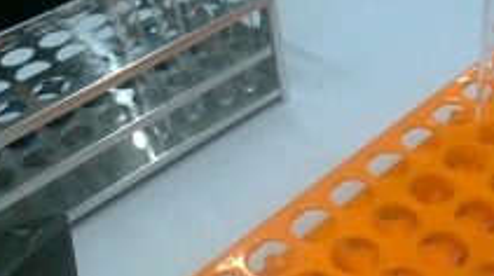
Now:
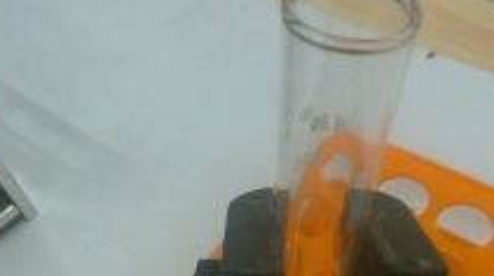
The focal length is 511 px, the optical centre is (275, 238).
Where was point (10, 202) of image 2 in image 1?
[277, 85]
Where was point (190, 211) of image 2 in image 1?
[399, 103]
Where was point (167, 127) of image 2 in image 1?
[379, 55]
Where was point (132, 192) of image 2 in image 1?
[355, 91]
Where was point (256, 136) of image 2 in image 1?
[448, 62]
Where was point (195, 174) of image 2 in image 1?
[402, 82]
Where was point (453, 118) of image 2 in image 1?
out of view
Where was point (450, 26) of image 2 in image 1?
out of view
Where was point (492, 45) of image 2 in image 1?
out of view
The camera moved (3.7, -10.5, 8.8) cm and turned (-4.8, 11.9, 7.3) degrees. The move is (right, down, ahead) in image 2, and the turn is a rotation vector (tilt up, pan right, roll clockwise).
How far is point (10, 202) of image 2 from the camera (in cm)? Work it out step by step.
Match in image 1: (277, 85)
Lens distortion: small
Without the rotation = (277, 85) rotated by (4.8, -11.9, -7.3) degrees = (144, 40)
Shift in y = 40 − 202 = -162 px
Pixels from centre = 40 − 238 = -198 px
Depth = (focal length × move down − pixels from centre × move ahead) ÷ shift = (511 × (-10.5) − (-198) × 8.8) ÷ (-162) = (-5365.5 − (-1742.4)) ÷ (-162) = -3623.1 ÷ (-162) = 22.4 cm
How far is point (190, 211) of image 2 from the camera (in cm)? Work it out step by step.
Match in image 1: (399, 103)
Lens distortion: small
Without the rotation = (399, 103) rotated by (4.8, -11.9, -7.3) degrees = (272, 52)
Shift in y = 52 − 211 = -159 px
Pixels from centre = 52 − 238 = -186 px
Depth = (focal length × move down − pixels from centre × move ahead) ÷ shift = (511 × (-10.5) − (-186) × 8.8) ÷ (-159) = (-5365.5 − (-1636.8)) ÷ (-159) = -3728.7 ÷ (-159) = 23.5 cm
